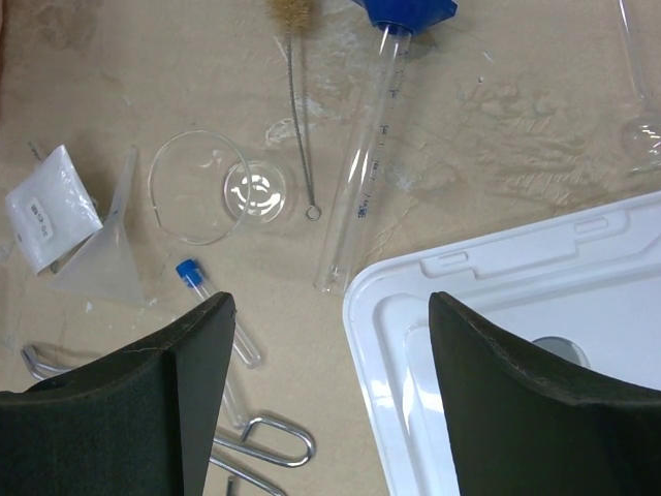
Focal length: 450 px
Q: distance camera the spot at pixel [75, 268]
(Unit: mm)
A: It's about 319 mm away.
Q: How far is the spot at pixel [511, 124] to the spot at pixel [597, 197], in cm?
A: Looks like 6.2 cm.
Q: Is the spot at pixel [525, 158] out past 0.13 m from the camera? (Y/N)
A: Y
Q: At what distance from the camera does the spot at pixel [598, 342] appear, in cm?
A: About 23.8 cm from the camera.
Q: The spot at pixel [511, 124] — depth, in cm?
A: Close to 25.2 cm.
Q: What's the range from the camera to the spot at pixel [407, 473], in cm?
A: It's 27.3 cm away.
